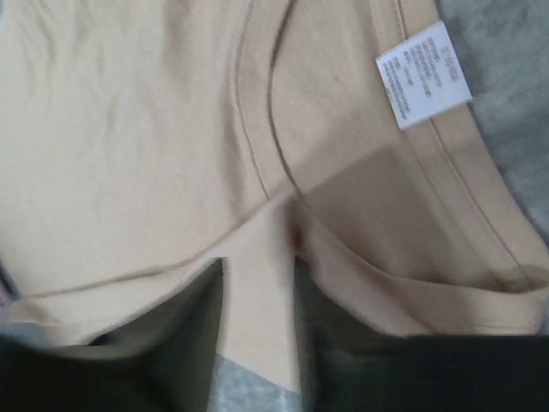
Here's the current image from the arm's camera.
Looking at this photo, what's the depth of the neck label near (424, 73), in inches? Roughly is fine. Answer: 6 inches.
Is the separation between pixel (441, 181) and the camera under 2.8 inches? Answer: No.
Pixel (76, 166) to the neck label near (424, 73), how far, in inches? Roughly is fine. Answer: 12 inches.
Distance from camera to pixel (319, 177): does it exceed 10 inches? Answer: No.
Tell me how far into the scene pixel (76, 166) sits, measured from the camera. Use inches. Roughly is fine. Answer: 14 inches.
